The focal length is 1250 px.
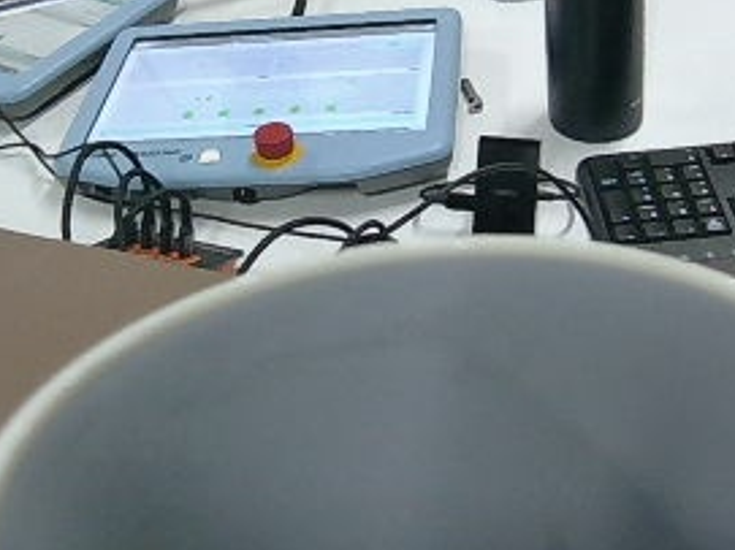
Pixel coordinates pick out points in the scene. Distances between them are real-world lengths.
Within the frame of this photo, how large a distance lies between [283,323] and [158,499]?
0.93 inches

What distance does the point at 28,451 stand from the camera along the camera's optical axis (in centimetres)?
12.6

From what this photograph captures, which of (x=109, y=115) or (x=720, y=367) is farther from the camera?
(x=109, y=115)

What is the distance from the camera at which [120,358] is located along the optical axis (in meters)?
0.134

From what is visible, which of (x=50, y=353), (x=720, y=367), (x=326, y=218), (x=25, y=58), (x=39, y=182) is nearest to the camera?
(x=720, y=367)

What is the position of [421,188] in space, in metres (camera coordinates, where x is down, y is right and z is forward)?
(-0.062, 0.038, 0.885)

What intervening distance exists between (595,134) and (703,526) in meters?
0.790

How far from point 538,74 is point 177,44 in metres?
0.300

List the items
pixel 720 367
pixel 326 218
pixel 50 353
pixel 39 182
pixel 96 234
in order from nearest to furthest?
1. pixel 720 367
2. pixel 50 353
3. pixel 326 218
4. pixel 96 234
5. pixel 39 182

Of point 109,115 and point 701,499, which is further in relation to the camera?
point 109,115

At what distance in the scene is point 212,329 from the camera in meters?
0.140

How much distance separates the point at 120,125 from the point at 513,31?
338 mm

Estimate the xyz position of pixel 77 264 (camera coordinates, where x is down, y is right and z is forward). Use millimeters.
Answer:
(-6, -164, 708)

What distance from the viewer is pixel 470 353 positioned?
0.148 metres

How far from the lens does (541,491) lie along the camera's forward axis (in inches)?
5.97

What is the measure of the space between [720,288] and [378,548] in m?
0.052

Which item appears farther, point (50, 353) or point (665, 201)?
point (665, 201)

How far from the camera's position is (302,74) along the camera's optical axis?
97.2 centimetres

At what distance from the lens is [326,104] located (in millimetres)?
938

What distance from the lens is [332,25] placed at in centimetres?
102.4

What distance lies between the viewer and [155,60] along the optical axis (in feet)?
3.334

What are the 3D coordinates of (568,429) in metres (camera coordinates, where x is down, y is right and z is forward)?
(0.018, 0.023, 0.148)

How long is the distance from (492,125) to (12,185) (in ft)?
1.206
